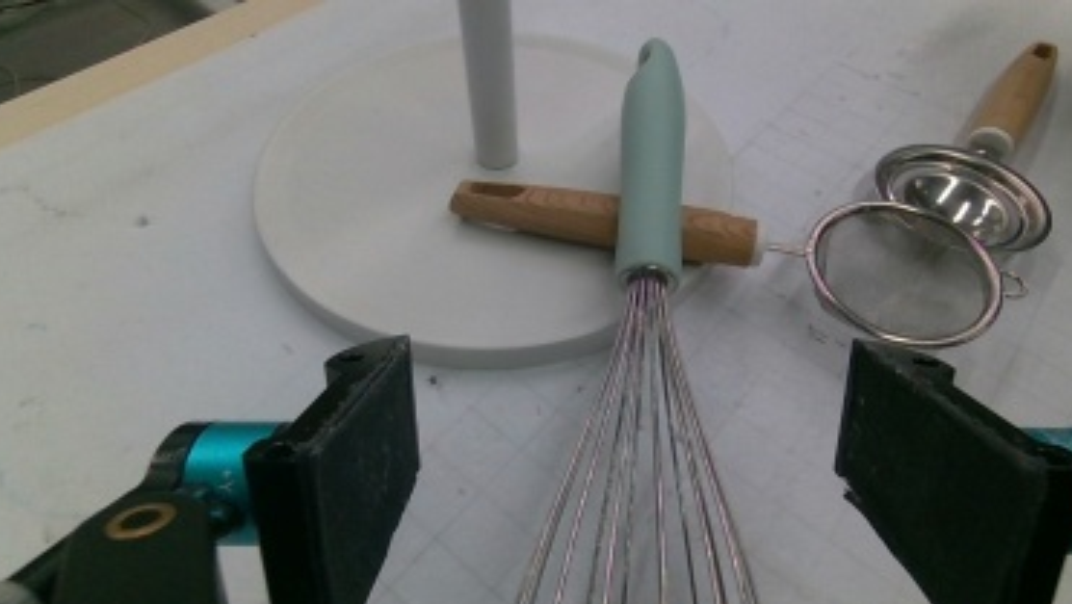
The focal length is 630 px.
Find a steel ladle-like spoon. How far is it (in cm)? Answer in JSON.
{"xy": [954, 180], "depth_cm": 27.8}
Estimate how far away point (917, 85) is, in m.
0.344
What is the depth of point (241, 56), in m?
0.340
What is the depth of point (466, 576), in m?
0.188
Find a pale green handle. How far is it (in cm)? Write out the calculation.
Pixel: (654, 105)
Edges: (621, 160), (679, 162)
Size in pixels = sqrt((679 - 621)^2 + (162 - 160)^2) = 58 px
True size: about 2.1 cm
Depth = focal length * true size / size in pixels = 630 * 2.1 / 58 = 22.8 cm
